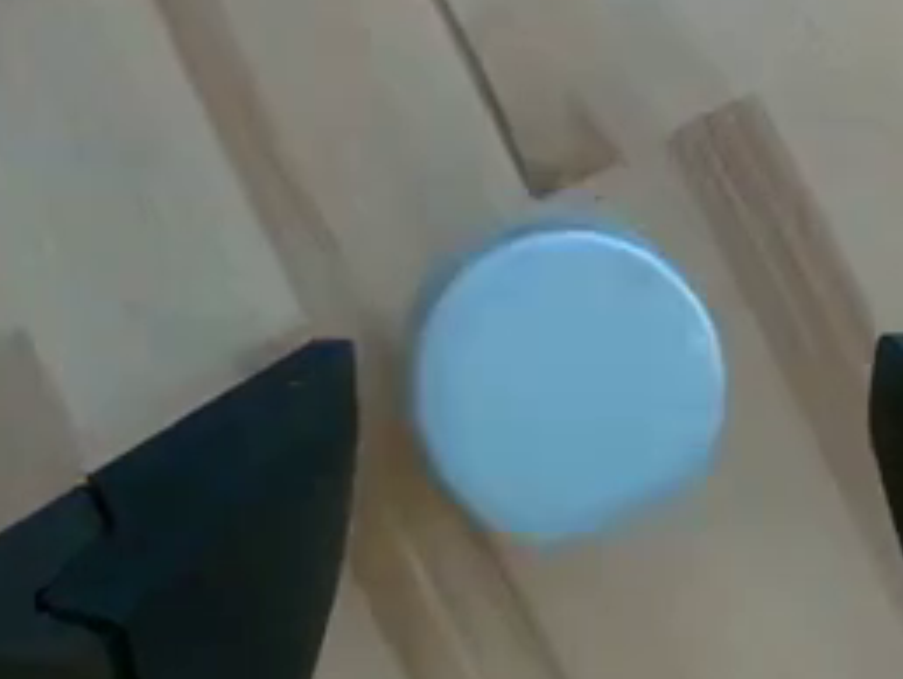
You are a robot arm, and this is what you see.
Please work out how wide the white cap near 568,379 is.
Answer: My estimate is 1.1 in.
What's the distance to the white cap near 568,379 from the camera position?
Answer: It's about 3.8 in away.
